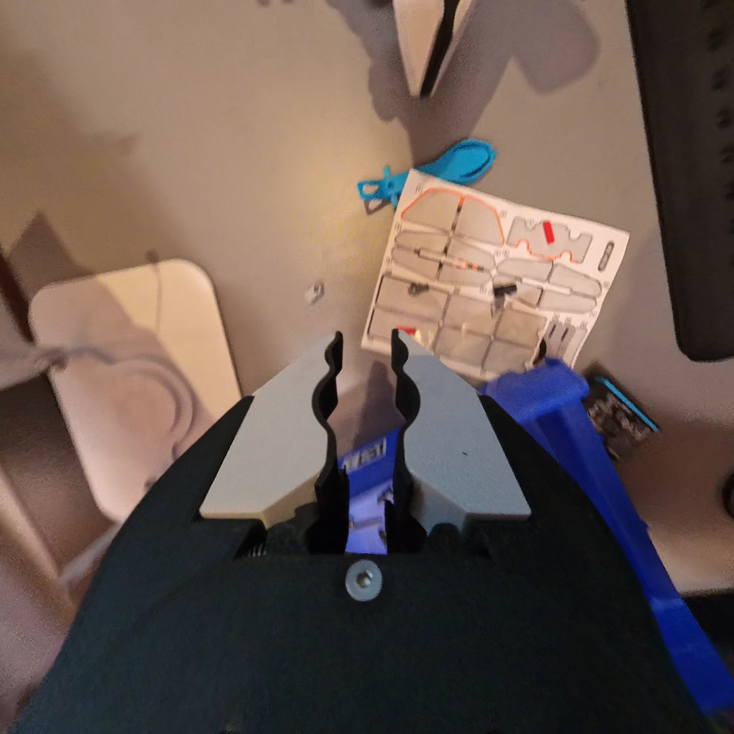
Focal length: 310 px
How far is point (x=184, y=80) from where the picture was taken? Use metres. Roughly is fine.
Around 0.22 m.
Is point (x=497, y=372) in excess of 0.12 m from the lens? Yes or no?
Yes.
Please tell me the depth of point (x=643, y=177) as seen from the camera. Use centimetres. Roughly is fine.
Around 22 cm.
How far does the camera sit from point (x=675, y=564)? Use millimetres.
Around 270 mm.
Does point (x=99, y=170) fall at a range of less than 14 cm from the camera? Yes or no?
No.
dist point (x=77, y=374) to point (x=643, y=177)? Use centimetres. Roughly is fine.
Around 47 cm.
